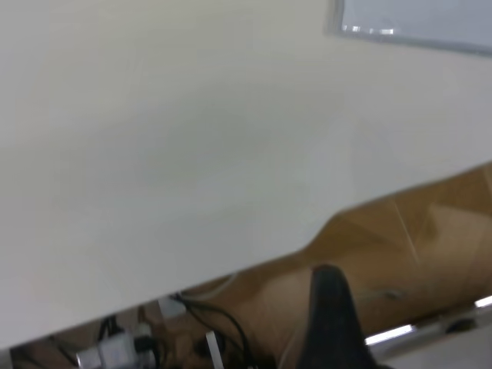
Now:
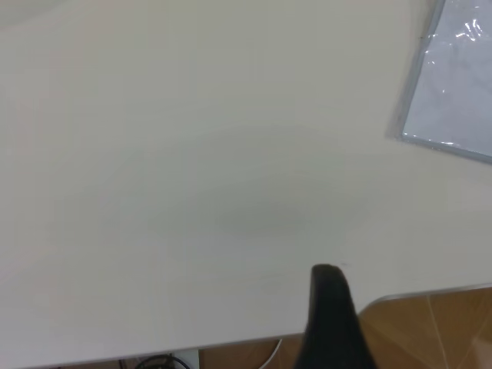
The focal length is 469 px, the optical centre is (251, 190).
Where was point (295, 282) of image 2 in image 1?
[251, 208]
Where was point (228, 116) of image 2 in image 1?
[147, 36]
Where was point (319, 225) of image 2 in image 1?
[267, 145]
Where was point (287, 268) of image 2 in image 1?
[241, 196]
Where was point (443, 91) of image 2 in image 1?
out of view
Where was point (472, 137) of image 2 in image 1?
[414, 19]
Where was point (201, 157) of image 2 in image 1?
[126, 90]
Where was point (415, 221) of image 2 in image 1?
[364, 123]
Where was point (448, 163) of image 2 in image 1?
[392, 53]
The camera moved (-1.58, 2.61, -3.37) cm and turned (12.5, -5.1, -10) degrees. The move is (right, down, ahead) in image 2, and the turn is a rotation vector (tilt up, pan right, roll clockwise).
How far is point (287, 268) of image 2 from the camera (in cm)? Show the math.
In image 1: (241, 196)
Lens distortion: small
Without the rotation = (241, 196) rotated by (-12.5, 5.1, 10) degrees = (273, 302)
Parallax in y = 302 − 268 = 34 px
Pixels from centre = 302 − 190 = 112 px
Depth = (focal length × move down − pixels from centre × move ahead) / parallax = (469 × 2.61 − 112 × (-3.37)) / 34 = (1224.09 − (-377.44)) / 34 = 1601.53 / 34 = 47.1 cm
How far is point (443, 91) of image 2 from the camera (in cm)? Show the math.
In image 1: out of view, so can't triangulate
Depth ≈ 54.8 cm
